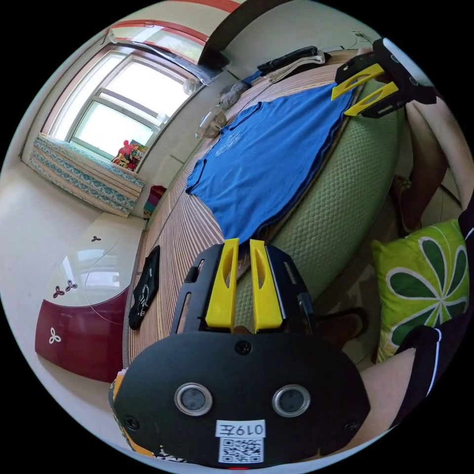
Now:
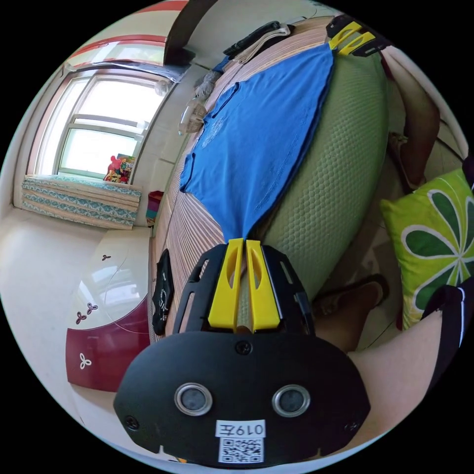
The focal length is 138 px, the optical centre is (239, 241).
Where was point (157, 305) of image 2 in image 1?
[137, 299]
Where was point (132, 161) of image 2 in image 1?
[143, 150]
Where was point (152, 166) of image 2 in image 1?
[161, 160]
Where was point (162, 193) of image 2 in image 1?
[165, 190]
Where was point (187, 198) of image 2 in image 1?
[191, 200]
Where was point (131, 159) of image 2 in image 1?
[143, 148]
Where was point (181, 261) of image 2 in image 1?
[172, 261]
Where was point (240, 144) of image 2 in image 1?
[254, 160]
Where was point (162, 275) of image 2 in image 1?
[149, 271]
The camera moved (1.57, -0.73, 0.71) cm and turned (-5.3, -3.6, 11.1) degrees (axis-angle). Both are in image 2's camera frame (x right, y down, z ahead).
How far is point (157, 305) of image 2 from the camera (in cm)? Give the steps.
Same point in image 1: (137, 299)
Lens distortion: too large to triangulate
Estimated depth ≈ 107.4 cm
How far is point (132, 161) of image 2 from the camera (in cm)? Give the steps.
Same point in image 1: (143, 150)
Lens distortion: too large to triangulate
Estimated depth ≈ 198.1 cm
